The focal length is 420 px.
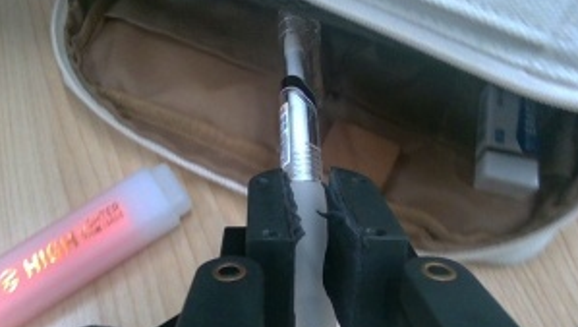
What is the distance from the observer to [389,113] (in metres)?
0.164

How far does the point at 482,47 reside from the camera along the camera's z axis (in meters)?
0.099

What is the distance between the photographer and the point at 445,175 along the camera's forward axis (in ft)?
0.501

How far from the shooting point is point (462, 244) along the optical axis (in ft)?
0.460

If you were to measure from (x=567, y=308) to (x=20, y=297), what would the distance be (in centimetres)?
18.0

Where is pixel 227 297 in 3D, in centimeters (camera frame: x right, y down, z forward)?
(-0.9, 2.0, 6.3)

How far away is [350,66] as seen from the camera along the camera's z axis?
17.5 centimetres

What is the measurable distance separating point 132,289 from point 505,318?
0.401 ft

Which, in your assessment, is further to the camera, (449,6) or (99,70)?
(99,70)

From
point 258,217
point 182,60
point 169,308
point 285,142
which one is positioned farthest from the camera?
point 182,60

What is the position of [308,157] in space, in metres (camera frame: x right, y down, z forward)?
(0.004, -0.001, 0.099)

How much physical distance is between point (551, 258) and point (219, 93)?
0.450 ft

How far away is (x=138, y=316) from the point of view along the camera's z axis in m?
0.139

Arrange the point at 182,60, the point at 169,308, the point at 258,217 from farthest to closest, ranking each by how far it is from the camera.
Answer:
the point at 182,60 > the point at 169,308 > the point at 258,217

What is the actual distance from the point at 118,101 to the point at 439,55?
12.7 cm

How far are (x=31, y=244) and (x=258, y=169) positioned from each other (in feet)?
0.271

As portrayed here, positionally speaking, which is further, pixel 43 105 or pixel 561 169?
pixel 43 105

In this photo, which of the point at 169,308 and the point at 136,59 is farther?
the point at 136,59

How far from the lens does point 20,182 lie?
0.164m

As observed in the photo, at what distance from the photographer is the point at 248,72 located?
17.9 centimetres

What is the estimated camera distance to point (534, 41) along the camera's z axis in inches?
3.68

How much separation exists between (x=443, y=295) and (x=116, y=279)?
119 millimetres

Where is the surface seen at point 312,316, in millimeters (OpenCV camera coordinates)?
(5, 32, 86)
